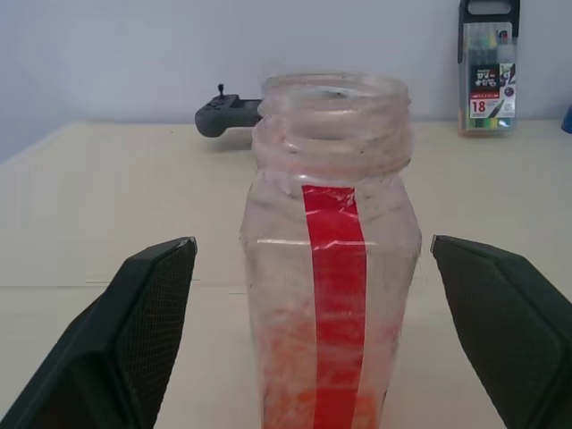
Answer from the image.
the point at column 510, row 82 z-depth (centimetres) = 48.7
